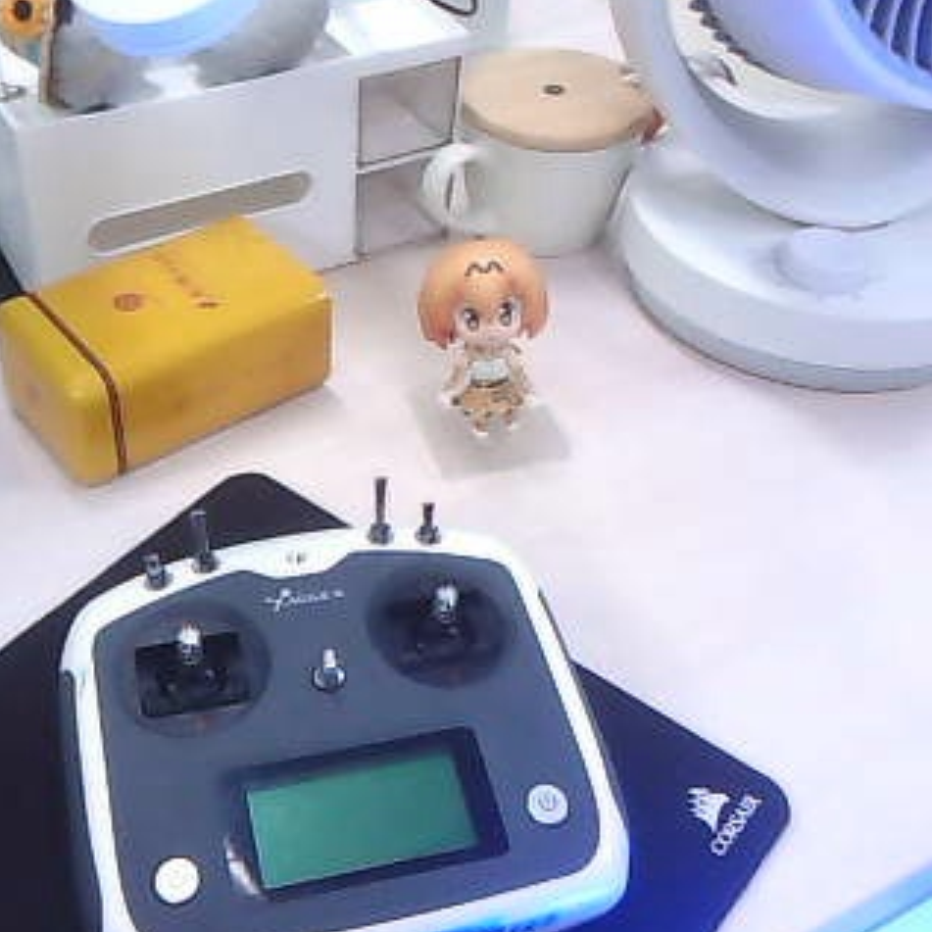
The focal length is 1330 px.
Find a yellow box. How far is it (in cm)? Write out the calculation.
Position in the image: (183, 336)
Edge pixels: (17, 406), (324, 287)
Size in the image = sqrt((324 - 17)^2 + (406 - 287)^2) = 329 px
True size ≈ 15.1 cm
Depth = focal length * true size / size in the image = 1330 * 15.1 / 329 = 61.0 cm
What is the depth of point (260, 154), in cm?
65.9
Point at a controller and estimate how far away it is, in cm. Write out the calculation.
Position in the image: (339, 771)
Edge pixels: (71, 786), (580, 693)
Size in the image = sqrt((580 - 71)^2 + (786 - 693)^2) = 517 px
True size ≈ 17.1 cm
Depth = focal length * true size / size in the image = 1330 * 17.1 / 517 = 44.0 cm
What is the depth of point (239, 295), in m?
0.609
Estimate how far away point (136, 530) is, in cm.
57.9
